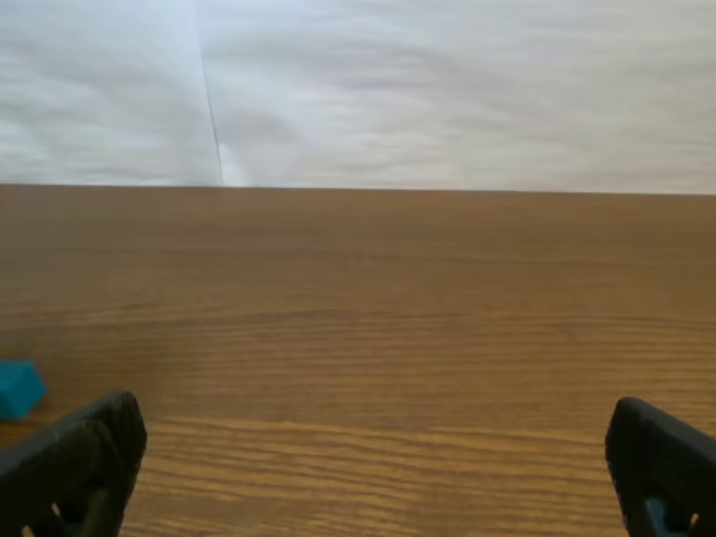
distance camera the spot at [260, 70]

Roughly 571 millimeters.

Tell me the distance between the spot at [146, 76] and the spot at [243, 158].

roughly 144 millimeters

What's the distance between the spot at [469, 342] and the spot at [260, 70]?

Approximately 399 millimeters.

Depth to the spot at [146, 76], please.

Approximately 589 millimeters.

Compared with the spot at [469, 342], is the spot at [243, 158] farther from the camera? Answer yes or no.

Yes

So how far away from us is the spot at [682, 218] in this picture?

That's 550 millimeters.

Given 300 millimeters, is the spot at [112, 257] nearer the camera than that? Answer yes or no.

No

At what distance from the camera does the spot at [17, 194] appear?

Approximately 649 millimeters.

